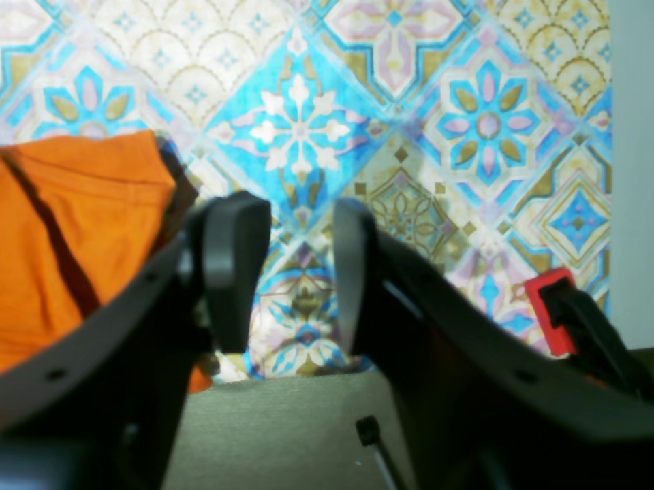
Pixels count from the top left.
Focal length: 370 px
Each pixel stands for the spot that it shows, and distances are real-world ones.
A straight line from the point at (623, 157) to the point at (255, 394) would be 39 inches long.
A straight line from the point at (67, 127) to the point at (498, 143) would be 10 inches long.
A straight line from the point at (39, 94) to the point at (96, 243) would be 4 inches long.
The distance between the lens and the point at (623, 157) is 11 inches.
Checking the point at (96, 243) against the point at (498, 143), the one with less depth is the point at (96, 243).
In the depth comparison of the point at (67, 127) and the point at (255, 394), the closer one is the point at (67, 127).
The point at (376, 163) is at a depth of 9 inches.
